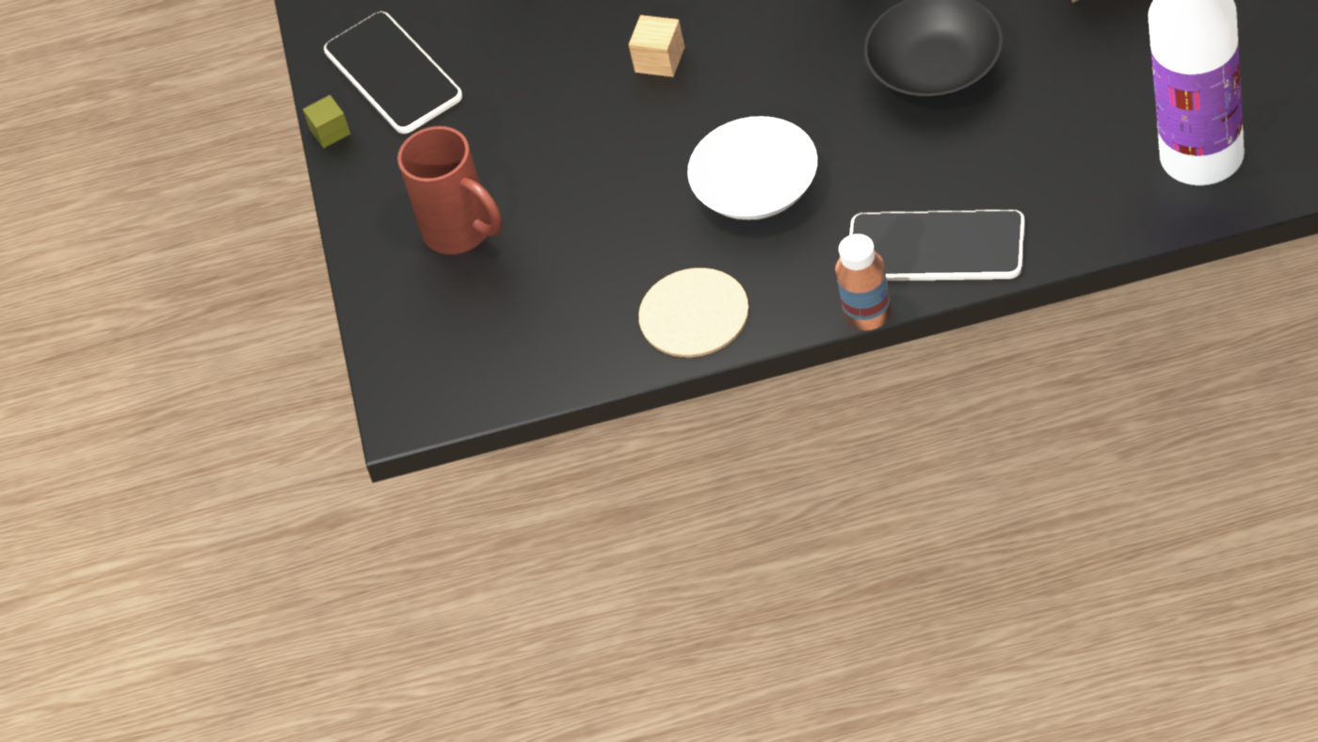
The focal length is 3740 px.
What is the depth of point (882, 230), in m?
3.41
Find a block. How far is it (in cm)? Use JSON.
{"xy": [656, 45], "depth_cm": 355.1}
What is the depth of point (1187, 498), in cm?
400.8
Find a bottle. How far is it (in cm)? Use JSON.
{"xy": [862, 283], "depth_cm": 329.9}
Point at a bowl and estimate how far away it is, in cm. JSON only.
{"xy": [752, 168], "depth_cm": 348.4}
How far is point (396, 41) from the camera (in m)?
3.65
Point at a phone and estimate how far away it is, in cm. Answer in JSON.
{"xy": [945, 243], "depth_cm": 338.6}
